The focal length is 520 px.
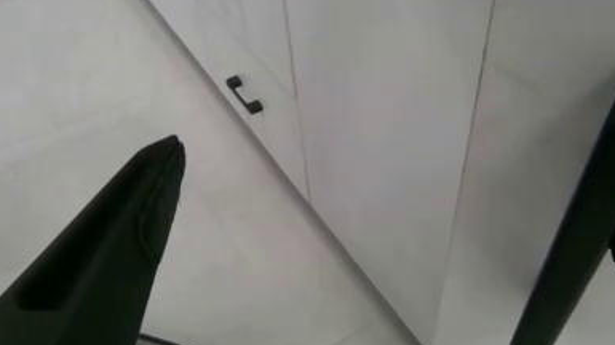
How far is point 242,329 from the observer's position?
0.839 m

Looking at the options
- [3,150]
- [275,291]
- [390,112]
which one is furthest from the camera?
[3,150]

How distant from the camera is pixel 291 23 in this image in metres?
0.664

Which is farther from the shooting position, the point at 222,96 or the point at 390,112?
the point at 222,96

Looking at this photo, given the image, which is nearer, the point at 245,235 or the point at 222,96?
the point at 245,235

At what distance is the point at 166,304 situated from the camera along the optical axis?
0.897 m

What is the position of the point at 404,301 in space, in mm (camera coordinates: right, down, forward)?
(122, 161, 646)

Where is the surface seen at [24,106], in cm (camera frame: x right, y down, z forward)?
(-67.7, -16.0, 130.0)

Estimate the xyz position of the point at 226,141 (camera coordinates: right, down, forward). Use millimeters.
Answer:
(-175, -67, 1142)

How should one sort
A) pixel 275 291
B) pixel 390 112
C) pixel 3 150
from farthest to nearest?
pixel 3 150 → pixel 275 291 → pixel 390 112

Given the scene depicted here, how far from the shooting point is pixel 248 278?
902mm

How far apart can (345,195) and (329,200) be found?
8.0 centimetres

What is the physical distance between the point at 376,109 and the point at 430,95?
11.1cm

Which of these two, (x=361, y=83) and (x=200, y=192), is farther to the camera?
(x=200, y=192)

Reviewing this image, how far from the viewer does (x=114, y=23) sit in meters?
1.473

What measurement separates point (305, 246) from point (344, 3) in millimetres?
514

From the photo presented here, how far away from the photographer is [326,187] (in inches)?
30.57

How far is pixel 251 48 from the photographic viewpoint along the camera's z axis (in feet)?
2.871

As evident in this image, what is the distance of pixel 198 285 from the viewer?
913 millimetres

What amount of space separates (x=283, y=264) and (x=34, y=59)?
0.969m

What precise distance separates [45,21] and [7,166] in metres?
0.589

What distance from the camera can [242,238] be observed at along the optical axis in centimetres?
96.3

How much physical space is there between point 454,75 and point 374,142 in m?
0.187
